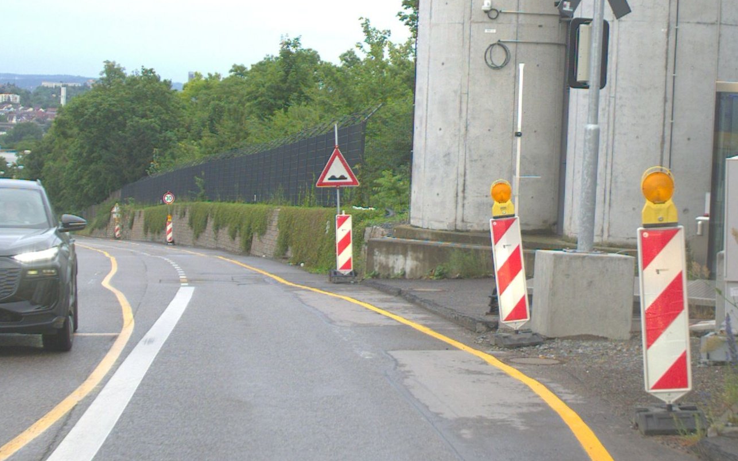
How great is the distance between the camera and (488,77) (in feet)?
117

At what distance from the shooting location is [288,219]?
6482cm

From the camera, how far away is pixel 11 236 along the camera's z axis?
18.1m

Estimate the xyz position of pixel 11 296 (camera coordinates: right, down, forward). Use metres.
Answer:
(-3.27, 0.60, 17.93)

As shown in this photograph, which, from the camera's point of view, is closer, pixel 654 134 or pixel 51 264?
pixel 51 264

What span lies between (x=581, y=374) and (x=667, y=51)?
1693 cm

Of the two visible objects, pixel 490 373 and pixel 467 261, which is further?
pixel 467 261

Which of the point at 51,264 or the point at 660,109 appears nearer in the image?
the point at 51,264

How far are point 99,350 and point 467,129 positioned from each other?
18.0 metres

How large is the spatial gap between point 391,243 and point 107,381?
2116cm

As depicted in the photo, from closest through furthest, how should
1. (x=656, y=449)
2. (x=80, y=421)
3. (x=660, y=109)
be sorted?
(x=656, y=449), (x=80, y=421), (x=660, y=109)

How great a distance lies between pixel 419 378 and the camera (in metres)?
16.1

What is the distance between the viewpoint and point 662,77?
32778 millimetres

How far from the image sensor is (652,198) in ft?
108

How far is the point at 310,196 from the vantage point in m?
60.7

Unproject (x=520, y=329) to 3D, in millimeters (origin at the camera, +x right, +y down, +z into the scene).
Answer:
(1646, 1074, 21503)

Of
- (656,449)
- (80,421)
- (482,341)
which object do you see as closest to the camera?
(656,449)

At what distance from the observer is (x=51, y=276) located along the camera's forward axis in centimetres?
1805

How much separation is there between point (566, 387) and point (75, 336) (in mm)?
5400

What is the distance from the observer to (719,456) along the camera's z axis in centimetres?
1116

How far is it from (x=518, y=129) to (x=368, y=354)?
17574 mm

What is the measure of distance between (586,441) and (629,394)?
2.78 meters

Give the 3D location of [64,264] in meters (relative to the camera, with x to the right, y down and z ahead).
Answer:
(-2.82, 0.31, 18.16)
